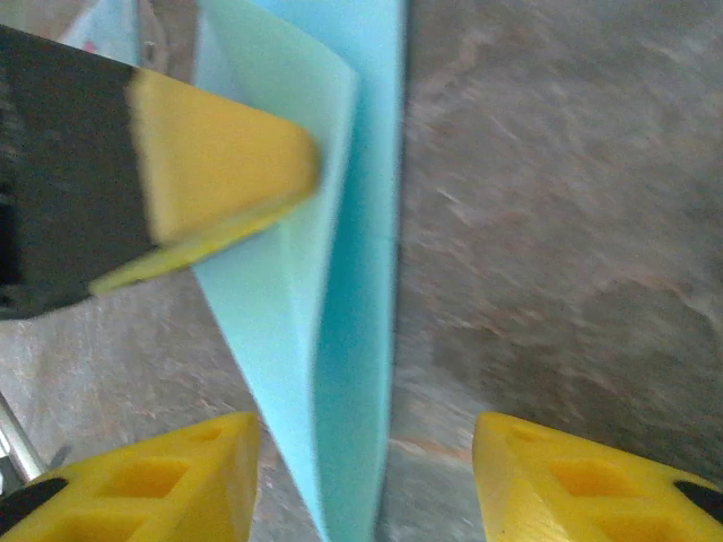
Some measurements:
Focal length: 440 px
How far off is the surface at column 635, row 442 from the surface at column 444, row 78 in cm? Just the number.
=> 8.7
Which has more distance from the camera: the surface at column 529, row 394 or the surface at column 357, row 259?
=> surface at column 357, row 259
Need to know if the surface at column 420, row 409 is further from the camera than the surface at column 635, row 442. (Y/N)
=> Y
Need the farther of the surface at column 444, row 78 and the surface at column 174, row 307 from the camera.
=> surface at column 174, row 307
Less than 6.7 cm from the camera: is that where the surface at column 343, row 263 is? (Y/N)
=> N
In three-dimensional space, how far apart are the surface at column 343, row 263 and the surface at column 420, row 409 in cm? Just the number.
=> 4.4
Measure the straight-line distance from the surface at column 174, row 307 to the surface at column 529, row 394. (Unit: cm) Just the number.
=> 15.4
